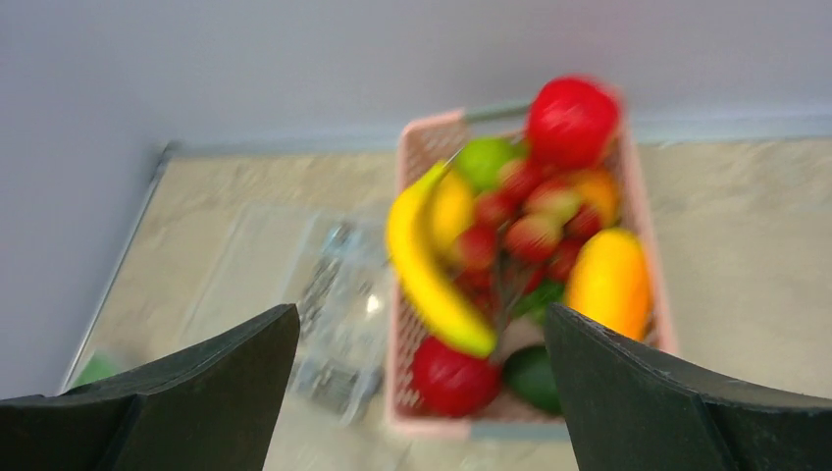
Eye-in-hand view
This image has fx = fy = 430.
Taking image rows numbered from the bottom, is the row of the orange fruit at (607,287) minus the row of the red fruit at (454,383) negative or positive?
A. positive
B. negative
Answer: A
With x increasing rightward in the image, would sorting the list [the red fruit at (454,383), the orange fruit at (607,287)] by ascending x leave it unchanged?
A. no
B. yes
Answer: B
